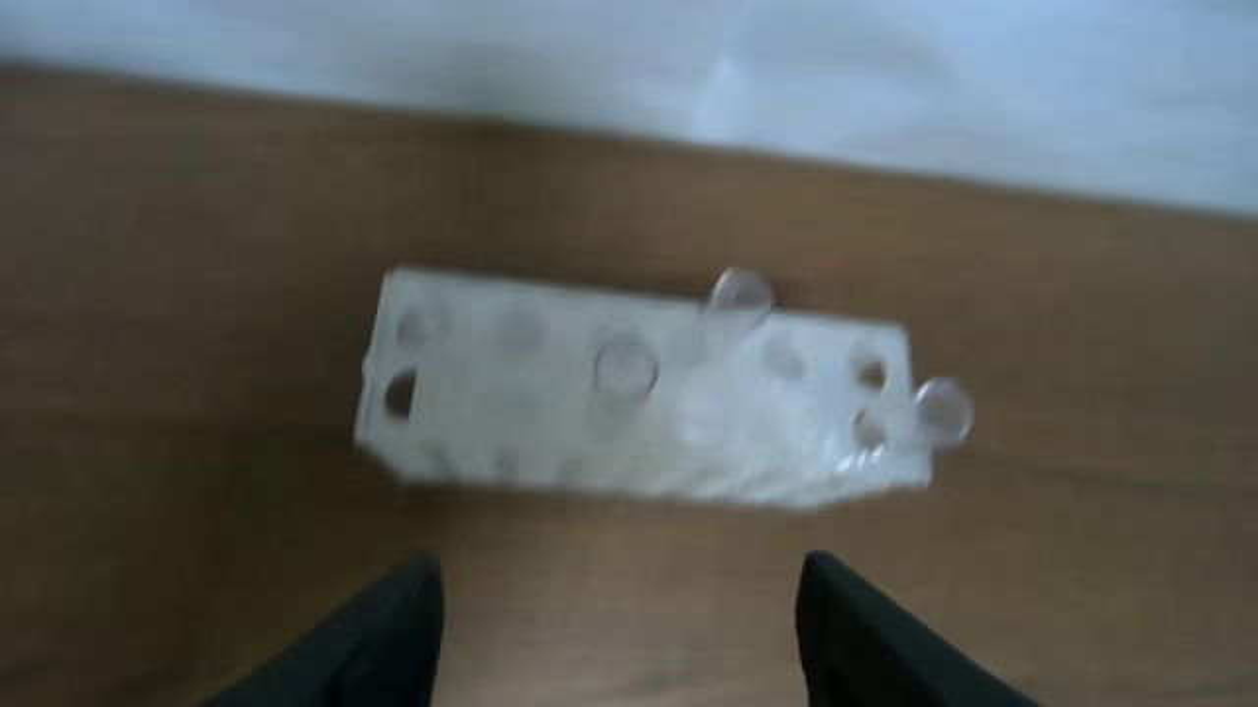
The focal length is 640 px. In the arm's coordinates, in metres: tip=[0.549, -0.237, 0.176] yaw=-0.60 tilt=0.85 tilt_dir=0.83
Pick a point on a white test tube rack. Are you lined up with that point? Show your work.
White test tube rack: pixel (639, 395)
Spot straight below the gripper: (547, 599)
Offset right in the image ≈ 0.020 m
Offset up in the image ≈ 0.062 m
Image right, in the arm's axes = (cos(yaw), sin(yaw)) = (cos(-0.60), sin(-0.60)) = (0.825, -0.565)
Image up, in the arm's axes = (-sin(yaw), cos(yaw)) = (0.565, 0.825)
Move = offset right × image right + offset up × image up = 0.020 × (0.825, -0.565) + 0.062 × (0.565, 0.825) = (0.052, 0.040) m
Target = tip + move = (0.549, -0.237) + (0.052, 0.040) = (0.601, -0.197) m
Distance to move = √(0.052² + 0.040²) = 0.066 m
Lined up (within 0.02 m)? 0.066 ≥ 0.02, so no
